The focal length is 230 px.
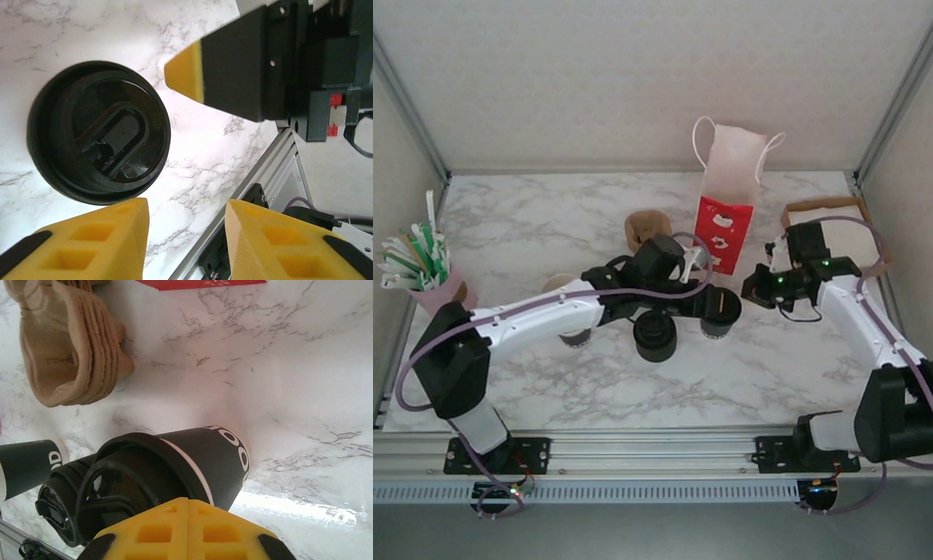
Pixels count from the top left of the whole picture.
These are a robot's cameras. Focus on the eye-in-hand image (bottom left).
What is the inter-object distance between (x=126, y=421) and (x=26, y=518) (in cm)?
45.2

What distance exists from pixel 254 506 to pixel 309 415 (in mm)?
95

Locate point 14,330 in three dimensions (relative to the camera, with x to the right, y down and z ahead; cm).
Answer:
(-31.5, -16.8, 41.5)

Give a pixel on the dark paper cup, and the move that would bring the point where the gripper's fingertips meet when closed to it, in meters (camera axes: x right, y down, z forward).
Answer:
(205, 461), offset (0.010, -0.014, 0.035)

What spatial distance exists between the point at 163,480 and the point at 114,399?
8.23 inches

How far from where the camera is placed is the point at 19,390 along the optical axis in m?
0.44

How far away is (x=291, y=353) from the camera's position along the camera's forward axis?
6.81 inches

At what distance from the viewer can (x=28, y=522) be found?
52.9cm

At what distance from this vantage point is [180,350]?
22.6 centimetres

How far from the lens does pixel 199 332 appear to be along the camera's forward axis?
0.21 m

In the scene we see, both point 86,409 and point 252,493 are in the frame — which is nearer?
point 252,493

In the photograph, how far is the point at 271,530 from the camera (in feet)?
0.67

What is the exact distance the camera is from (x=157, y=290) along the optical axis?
0.23 m

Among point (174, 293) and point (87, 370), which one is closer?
point (87, 370)

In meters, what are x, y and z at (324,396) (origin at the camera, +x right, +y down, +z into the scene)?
(0.100, -0.019, 0.165)

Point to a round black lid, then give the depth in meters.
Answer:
(87, 490), 0.130 meters

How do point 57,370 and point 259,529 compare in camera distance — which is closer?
point 259,529

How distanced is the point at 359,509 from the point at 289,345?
0.13m

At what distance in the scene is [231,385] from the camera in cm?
20.3
